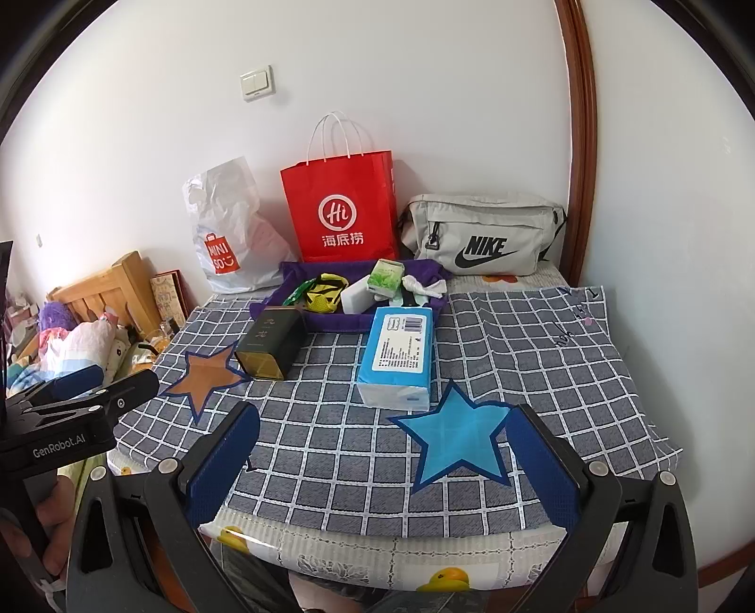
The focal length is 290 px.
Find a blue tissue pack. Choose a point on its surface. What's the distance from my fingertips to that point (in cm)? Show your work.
Where the fingertips would meet: at (386, 401), depth ≈ 12.9 cm
Blue tissue pack: at (394, 369), depth ≈ 36.2 cm
Forward = object depth − fingertip depth = 36.2 − 12.9 = 23.3 cm
Right of the fingertips ≈ 1.3 cm
Down from the fingertips ≈ 2.4 cm
Straight-line distance = √(forward² + right² + down²) = √(23.3² + 1.3² + 2.4²) = 23.5 cm
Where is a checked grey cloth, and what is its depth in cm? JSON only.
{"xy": [329, 462], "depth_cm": 32.3}
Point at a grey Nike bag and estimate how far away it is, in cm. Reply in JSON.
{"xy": [475, 235], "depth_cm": 58.1}
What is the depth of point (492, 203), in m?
0.565
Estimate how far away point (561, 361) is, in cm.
39.9
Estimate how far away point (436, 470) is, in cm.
29.9
